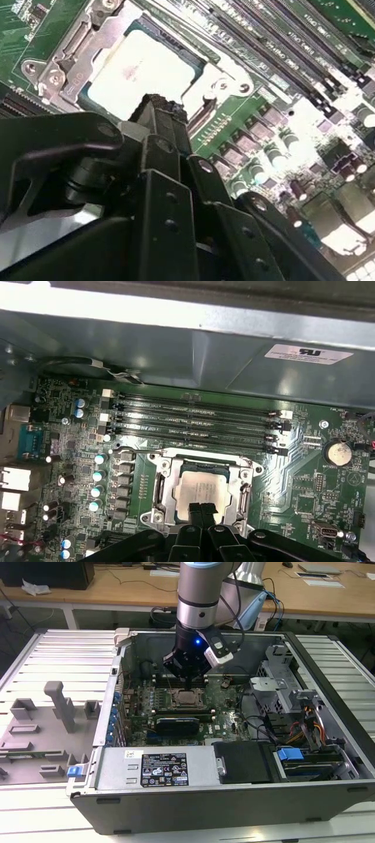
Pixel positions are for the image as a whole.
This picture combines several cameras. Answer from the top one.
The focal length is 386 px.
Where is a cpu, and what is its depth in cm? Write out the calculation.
Location: (134, 66)
Edge pixels: (115, 114), (165, 45)
Apparent size = √((165 - 115)² + (114 - 45)²) = 85 px
Real size ≈ 4.3 cm
Distance from the camera = focal length × real size / apparent size = 386 × 4.3 / 85 = 19.5 cm
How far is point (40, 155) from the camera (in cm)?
8.9
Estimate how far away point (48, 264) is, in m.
0.07
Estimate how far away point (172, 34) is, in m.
0.18
